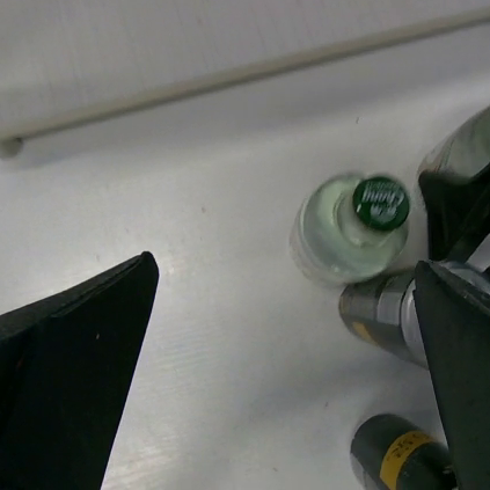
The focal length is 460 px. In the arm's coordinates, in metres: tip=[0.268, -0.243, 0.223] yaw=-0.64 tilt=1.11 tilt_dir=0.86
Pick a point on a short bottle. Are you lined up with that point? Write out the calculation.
Short bottle: pixel (351, 229)
Spot straight below the gripper: (260, 297)
Gap right in the image ~ 0.039 m
Gap up in the image ~ 0.028 m
Image right, in the arm's axes = (cos(yaw), sin(yaw)) = (cos(-0.64), sin(-0.64)) = (0.802, -0.597)
Image up, in the arm's axes = (-sin(yaw), cos(yaw)) = (0.597, 0.802)
Move = gap right * image right + gap up * image up = 0.039 * (0.802, -0.597) + 0.028 * (0.597, 0.802) = (0.048, -0.001) m
New position = tip + move = (0.268, -0.243) + (0.048, -0.001) = (0.316, -0.244) m
Length of the move = sqrt(0.048**2 + (-0.001)**2) = 0.048 m
Lined up (within 0.02 m)? 0.048 >= 0.02, so no
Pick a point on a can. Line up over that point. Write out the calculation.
Can: pixel (394, 455)
Spot straight below the gripper: (260, 297)
Gap right in the image ~ 0.078 m
Gap up in the image ~ -0.094 m
Image right, in the arm's axes = (cos(yaw), sin(yaw)) = (cos(-0.64), sin(-0.64)) = (0.802, -0.597)
Image up, in the arm's axes = (-sin(yaw), cos(yaw)) = (0.597, 0.802)
Move = gap right * image right + gap up * image up = 0.078 * (0.802, -0.597) + (-0.094) * (0.597, 0.802) = (0.006, -0.122) m
New position = tip + move = (0.268, -0.243) + (0.006, -0.122) = (0.274, -0.365) m
Length of the move = sqrt(0.006**2 + (-0.122)**2) = 0.122 m
Already lined up (within 0.02 m)? 0.122 >= 0.02, so no
